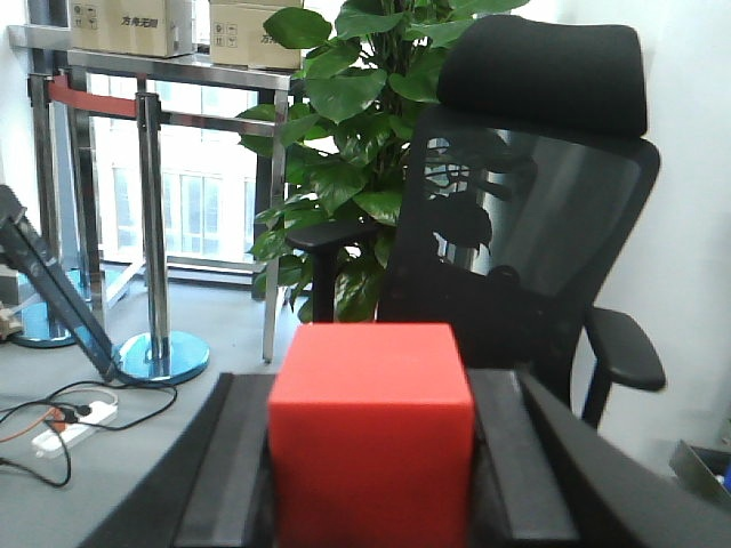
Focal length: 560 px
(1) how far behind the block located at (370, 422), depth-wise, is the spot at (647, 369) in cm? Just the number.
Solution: 73.4
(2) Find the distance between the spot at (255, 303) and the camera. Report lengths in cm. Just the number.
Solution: 243.7
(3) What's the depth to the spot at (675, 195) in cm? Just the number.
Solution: 111.9
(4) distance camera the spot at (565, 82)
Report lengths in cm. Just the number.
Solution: 107.3
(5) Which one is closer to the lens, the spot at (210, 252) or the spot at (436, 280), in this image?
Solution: spot at (436, 280)
